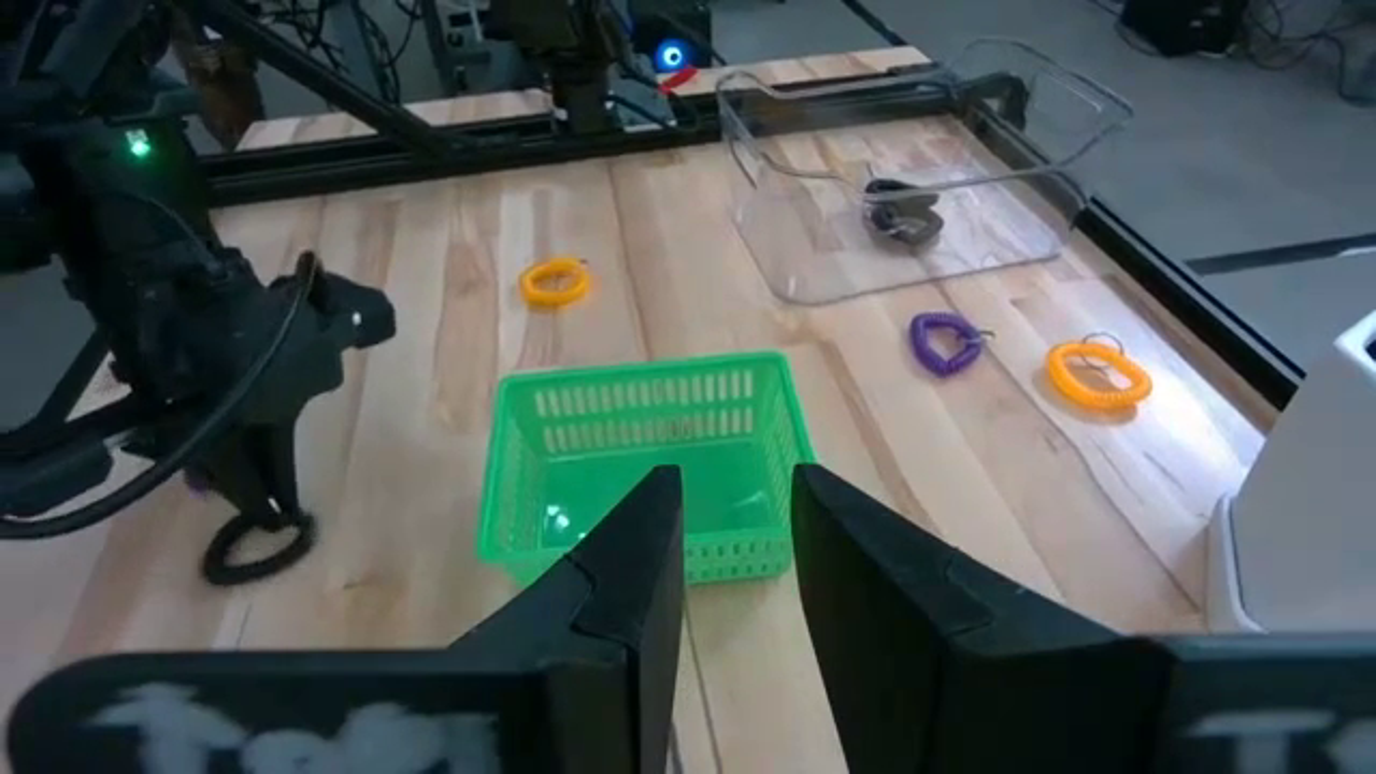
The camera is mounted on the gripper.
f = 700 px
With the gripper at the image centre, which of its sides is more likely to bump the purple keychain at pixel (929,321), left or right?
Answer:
right
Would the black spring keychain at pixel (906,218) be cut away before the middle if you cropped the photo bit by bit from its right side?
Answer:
yes
